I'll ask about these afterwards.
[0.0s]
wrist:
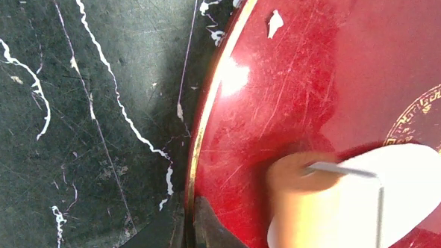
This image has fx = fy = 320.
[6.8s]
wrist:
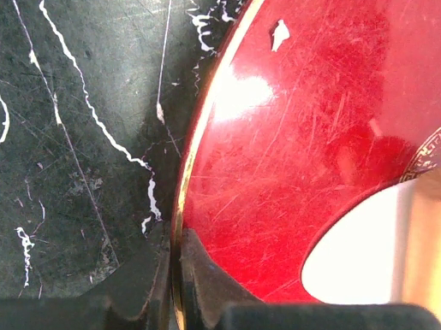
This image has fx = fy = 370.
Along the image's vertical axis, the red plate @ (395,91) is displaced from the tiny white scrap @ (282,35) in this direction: down.
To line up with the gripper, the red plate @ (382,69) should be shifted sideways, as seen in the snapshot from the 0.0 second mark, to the left.
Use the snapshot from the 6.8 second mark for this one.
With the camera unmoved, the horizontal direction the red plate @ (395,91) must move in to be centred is left.
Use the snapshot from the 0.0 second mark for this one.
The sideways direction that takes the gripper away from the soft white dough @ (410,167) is left.
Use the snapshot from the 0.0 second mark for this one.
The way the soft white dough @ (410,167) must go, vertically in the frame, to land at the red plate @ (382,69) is up.
